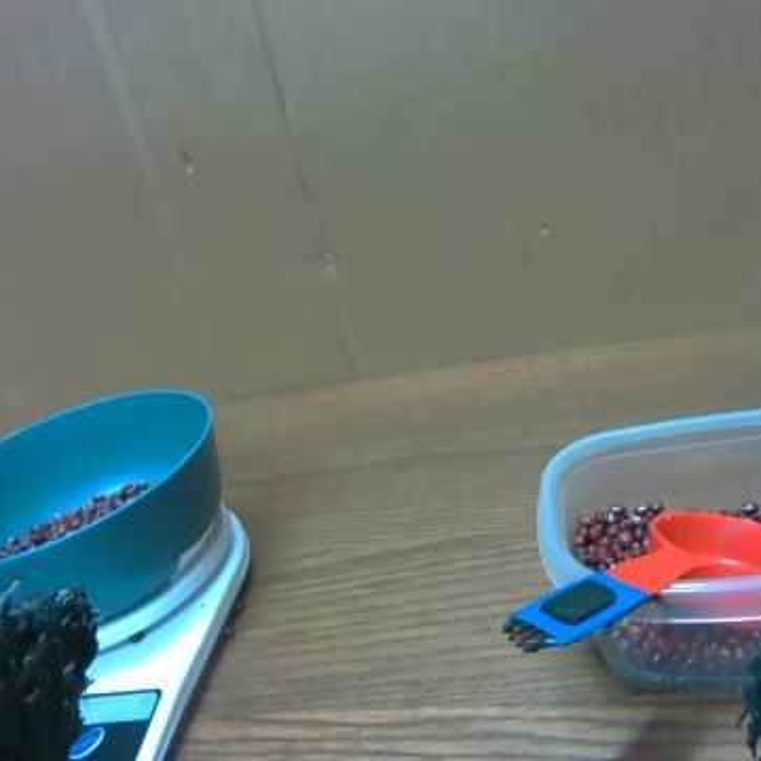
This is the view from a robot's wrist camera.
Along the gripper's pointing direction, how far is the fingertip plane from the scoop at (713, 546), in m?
0.16 metres
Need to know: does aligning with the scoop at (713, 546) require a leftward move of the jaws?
no
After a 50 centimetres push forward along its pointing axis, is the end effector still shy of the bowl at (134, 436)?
no
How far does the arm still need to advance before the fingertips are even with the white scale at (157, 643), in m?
0.19 metres
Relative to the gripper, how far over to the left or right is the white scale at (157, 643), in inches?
left: 6 inches
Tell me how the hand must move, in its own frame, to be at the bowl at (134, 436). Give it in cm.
left: 20 centimetres, down: 15 centimetres and forward: 32 centimetres
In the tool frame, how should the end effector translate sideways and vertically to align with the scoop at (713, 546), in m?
right: 0.12 metres and down: 0.11 metres
